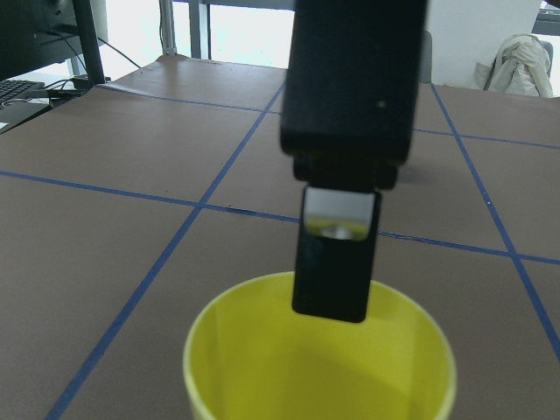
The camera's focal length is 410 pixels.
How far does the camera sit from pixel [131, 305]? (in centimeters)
38.8 cm

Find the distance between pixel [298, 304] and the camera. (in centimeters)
12.1 cm

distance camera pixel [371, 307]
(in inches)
5.6 in

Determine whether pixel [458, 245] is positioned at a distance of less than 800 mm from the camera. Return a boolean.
true

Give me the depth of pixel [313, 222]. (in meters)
0.110 m

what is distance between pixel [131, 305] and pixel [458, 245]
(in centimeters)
38.9 cm

